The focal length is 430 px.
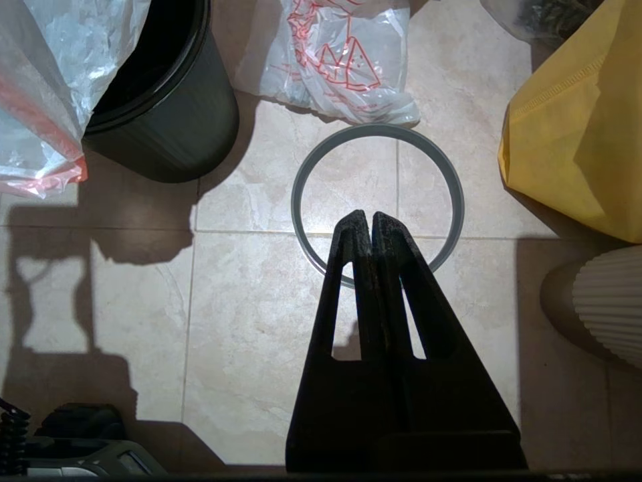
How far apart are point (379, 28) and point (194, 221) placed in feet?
1.27

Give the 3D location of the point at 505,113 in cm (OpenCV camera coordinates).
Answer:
(28.3, -19.7, 64.7)

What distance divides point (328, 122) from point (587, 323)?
17.85 inches

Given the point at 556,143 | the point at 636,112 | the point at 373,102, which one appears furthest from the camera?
the point at 373,102

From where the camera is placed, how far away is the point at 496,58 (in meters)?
0.66

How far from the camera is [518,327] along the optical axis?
615 mm

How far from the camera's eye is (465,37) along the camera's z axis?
2.171ft

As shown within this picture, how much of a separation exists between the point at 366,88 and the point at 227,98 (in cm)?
19.3

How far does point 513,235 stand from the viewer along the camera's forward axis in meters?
0.63

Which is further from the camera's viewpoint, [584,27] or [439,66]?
[439,66]

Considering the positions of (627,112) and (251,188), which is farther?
(251,188)

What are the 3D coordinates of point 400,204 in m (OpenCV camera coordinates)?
(0.120, -0.056, 0.643)

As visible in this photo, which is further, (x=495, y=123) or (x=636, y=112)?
(x=495, y=123)

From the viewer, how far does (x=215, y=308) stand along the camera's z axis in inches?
25.18

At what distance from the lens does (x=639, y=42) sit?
400mm

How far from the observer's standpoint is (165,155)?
1.758ft

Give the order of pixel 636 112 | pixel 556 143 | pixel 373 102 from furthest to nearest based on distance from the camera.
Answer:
pixel 373 102 → pixel 556 143 → pixel 636 112

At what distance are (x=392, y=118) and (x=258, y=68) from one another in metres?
0.22

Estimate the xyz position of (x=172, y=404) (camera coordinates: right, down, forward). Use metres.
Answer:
(-0.213, 0.233, 0.623)

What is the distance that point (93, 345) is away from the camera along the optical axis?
640 millimetres

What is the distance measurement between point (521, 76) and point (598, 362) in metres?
0.44

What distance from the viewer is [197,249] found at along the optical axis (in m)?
0.65

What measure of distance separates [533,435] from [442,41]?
0.60 m
